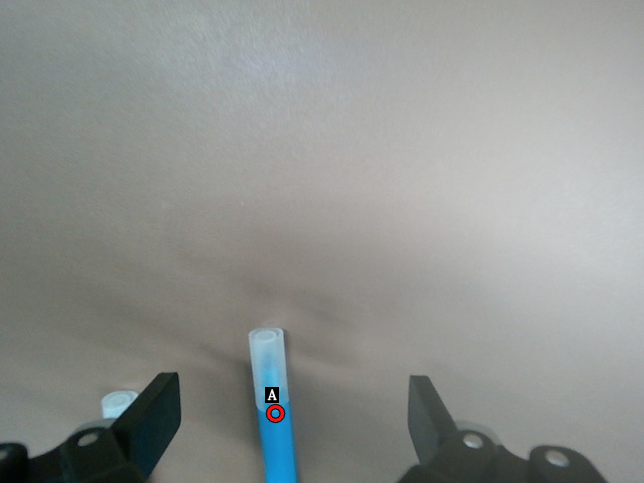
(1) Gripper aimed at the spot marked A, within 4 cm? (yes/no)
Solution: yes
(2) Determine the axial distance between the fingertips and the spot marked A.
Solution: around 1.1 cm
